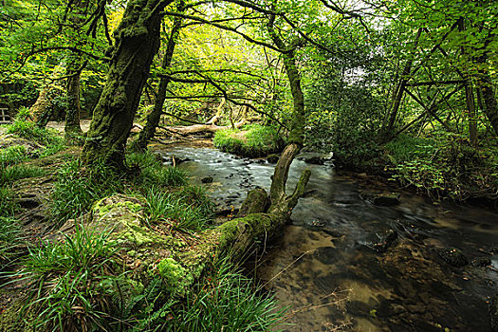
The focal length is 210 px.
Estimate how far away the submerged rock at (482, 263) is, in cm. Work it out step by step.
Edge pixels: (470, 262), (491, 262)
Physical span ~ 40.1 cm
Span in pixels = 491 - 470 = 21 px
Depth = focal length * physical span / span in pixels = 210 * 40.1 / 21 = 401.0 cm
